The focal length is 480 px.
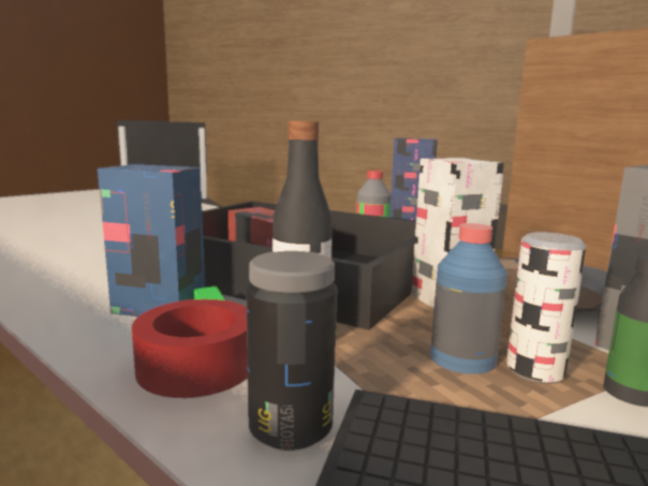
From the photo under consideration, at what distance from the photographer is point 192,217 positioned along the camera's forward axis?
57.1 centimetres

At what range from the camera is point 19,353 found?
516 millimetres

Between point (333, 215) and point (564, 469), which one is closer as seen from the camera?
point (564, 469)

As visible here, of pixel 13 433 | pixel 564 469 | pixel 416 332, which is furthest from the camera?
pixel 13 433

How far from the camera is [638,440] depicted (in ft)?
1.113

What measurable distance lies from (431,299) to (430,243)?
0.244 feet

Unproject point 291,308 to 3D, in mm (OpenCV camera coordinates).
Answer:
(-22, 43, 314)

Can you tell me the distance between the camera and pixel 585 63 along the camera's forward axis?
196.9 cm

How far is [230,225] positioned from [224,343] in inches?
19.31

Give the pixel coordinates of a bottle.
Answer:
(469, 304)

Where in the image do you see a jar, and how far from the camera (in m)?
(291, 348), 0.321 m

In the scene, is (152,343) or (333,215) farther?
(333,215)

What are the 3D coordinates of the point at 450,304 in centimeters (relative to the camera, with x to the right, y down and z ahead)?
(11.9, 5.8, 45.1)

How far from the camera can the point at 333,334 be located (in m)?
0.340

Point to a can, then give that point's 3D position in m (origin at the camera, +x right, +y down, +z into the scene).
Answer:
(545, 306), at (0.196, 0.056, 0.421)

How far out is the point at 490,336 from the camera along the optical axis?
0.451 meters

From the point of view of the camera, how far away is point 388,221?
0.823m

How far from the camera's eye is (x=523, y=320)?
43.7cm

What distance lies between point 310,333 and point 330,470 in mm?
88

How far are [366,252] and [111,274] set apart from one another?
437 millimetres
